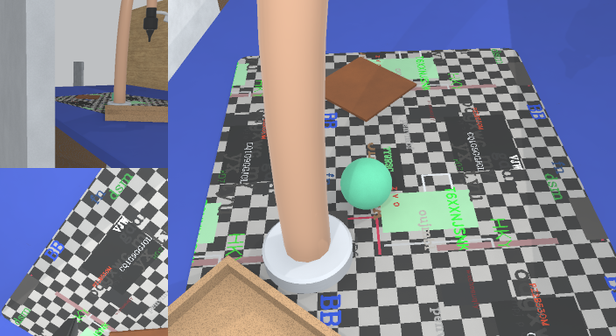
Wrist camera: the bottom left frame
distance camera the spot at pixel column 55, row 217
Give it in centimeters.
37.9
distance camera the spot at pixel column 105, row 311
Give it in centimeters.
42.5
distance camera the spot at pixel column 98, row 239
Give it in centimeters.
37.6
distance camera the spot at pixel column 30, row 176
Give it in centimeters.
36.3
